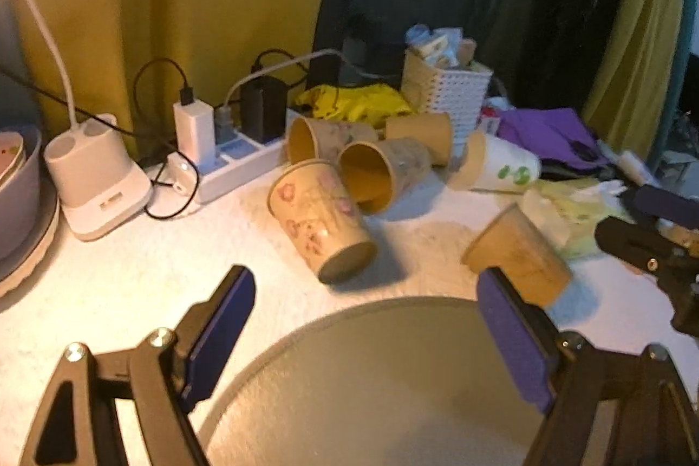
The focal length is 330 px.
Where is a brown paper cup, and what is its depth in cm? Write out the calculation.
Pixel: (309, 202)
Endpoints: (288, 168), (357, 272)
Span in the image = sqrt((357 - 288)^2 + (272 - 168)^2) = 125 px
True span ≈ 9.8 cm
Distance from the camera = focal length * true span / span in the image = 330 * 9.8 / 125 = 25.9 cm
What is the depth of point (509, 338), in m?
0.088
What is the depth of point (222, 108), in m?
0.330
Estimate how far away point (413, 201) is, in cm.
35.6
